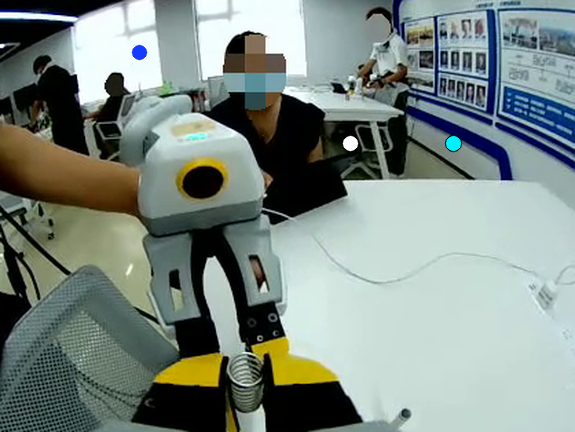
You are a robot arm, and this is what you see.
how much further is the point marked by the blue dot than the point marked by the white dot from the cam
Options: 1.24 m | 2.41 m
1.24 m
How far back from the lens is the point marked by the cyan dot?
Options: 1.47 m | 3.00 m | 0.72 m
3.00 m
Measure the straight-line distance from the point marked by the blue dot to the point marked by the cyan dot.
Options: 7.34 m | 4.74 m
4.74 m
